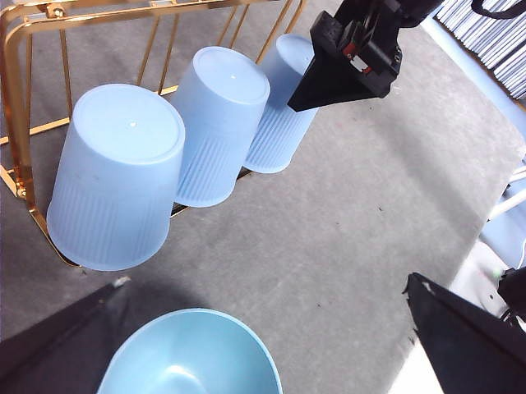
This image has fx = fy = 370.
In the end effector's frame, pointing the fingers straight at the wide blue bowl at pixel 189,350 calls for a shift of 6.0 centimetres left and 13.4 centimetres down.
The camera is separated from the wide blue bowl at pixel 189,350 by 27.9 centimetres.
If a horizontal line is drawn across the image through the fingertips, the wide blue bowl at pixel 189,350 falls below it.
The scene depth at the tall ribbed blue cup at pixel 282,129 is 33.0 centimetres.
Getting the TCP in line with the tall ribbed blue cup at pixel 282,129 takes 1.1 centimetres right and 1.2 centimetres up.
